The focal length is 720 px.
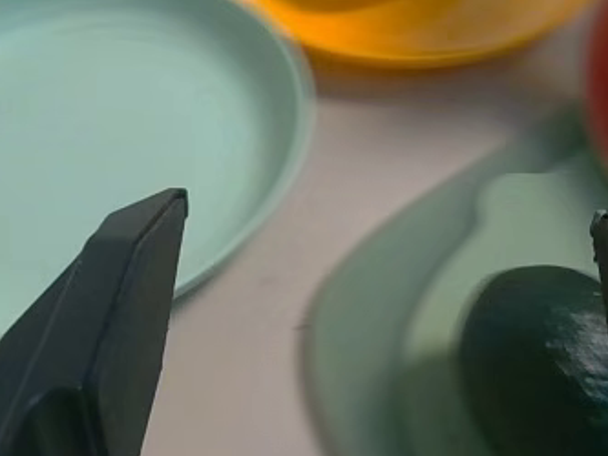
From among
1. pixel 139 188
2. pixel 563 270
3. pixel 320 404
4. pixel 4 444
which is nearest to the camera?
pixel 4 444

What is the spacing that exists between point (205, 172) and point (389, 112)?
0.291 feet

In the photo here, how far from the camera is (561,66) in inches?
13.14

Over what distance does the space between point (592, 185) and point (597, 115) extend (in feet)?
0.111

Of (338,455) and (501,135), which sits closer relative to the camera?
(338,455)

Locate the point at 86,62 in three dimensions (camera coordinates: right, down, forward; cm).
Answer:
(-10.7, -8.2, 35.7)

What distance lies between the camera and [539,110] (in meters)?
0.320

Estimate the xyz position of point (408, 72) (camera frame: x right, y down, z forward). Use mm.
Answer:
(50, -75, 343)

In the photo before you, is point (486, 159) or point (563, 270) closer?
point (563, 270)

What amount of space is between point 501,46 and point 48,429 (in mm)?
283

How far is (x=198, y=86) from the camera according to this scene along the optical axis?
0.343m

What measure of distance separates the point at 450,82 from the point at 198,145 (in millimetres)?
121

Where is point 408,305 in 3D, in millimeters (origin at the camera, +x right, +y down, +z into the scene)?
(39, 28, 269)

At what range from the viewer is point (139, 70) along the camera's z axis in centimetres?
35.3

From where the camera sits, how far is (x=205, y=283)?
28.8 centimetres

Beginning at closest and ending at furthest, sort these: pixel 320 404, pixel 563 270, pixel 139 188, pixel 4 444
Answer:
pixel 4 444
pixel 563 270
pixel 320 404
pixel 139 188

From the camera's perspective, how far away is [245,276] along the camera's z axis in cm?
28.8

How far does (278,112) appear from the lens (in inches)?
12.32

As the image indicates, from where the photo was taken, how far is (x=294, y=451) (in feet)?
0.801

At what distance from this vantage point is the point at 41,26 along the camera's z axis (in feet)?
1.193

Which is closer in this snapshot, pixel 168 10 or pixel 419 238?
pixel 419 238

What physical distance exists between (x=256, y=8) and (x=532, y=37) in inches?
5.02

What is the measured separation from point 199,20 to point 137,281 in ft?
0.902
